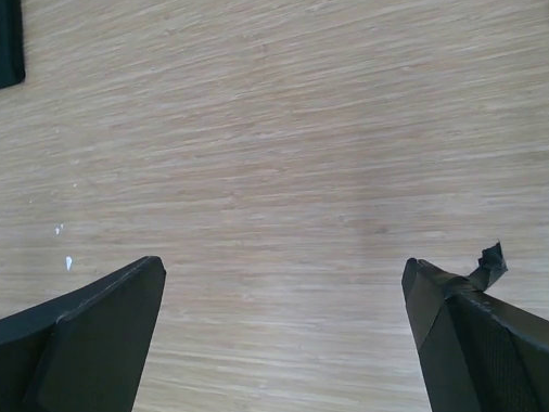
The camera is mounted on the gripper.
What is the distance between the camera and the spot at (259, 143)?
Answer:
385 millimeters
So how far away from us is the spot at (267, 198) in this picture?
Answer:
381 millimeters
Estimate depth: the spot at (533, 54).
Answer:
288 millimeters
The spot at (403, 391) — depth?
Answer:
325 millimeters
